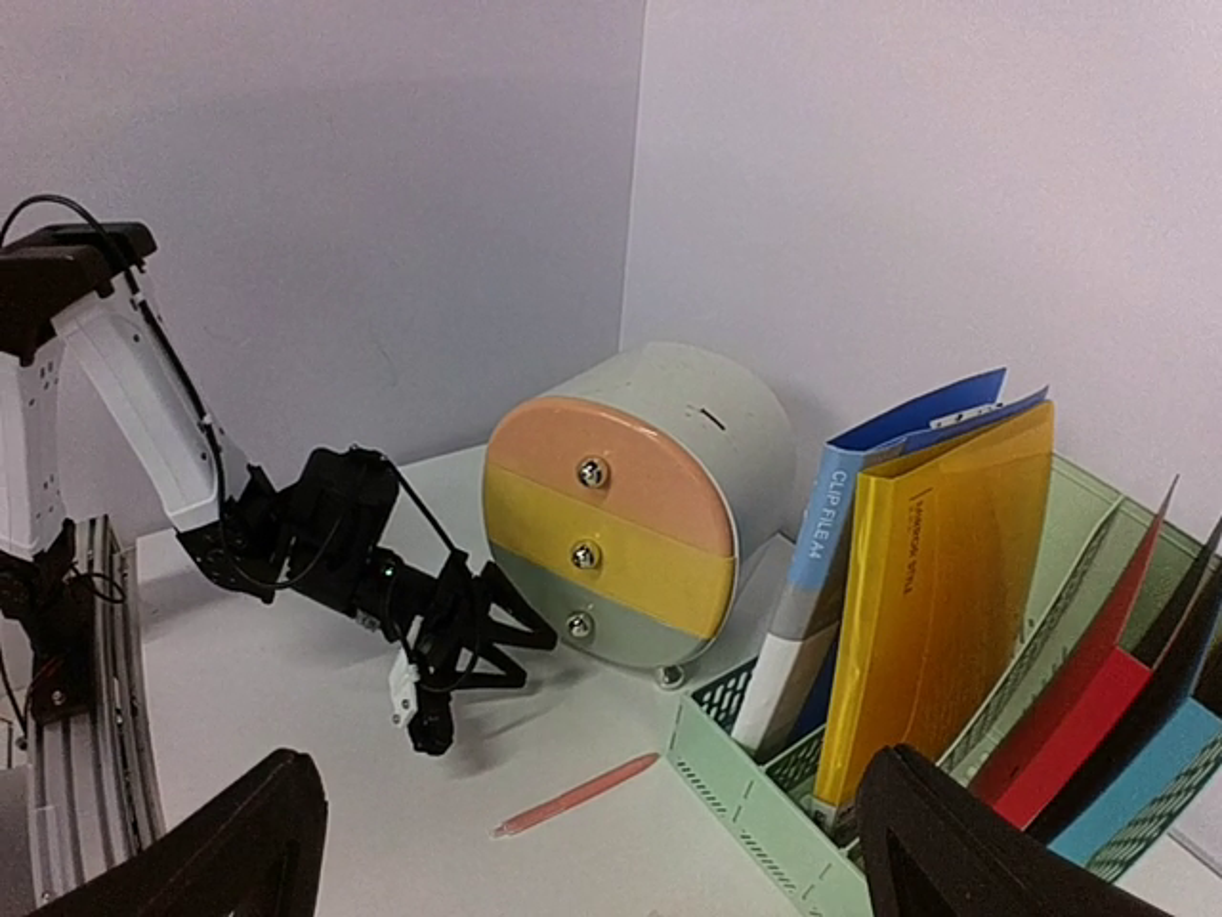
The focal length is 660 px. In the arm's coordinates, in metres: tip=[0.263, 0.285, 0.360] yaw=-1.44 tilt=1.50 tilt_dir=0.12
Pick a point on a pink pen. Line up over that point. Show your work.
Pink pen: at (631, 768)
Where the gripper would land: below the picture
Error right in the picture ≈ 0.054 m
Error up in the picture ≈ 0.236 m
Picture right, in the arm's axes = (cos(yaw), sin(yaw)) = (cos(-1.44), sin(-1.44)) = (0.130, -0.991)
Picture up, in the arm's axes = (-sin(yaw), cos(yaw)) = (0.991, 0.130)
Move = error right * picture right + error up * picture up = 0.054 * (0.130, -0.991) + 0.236 * (0.991, 0.130) = (0.241, -0.023) m
New position = tip + move = (0.263, 0.285) + (0.241, -0.023) = (0.504, 0.262) m
Distance to move = sqrt(0.241^2 + (-0.023)^2) = 0.242 m
Lined up already (within 0.02 m)? 0.242 >= 0.02, so no
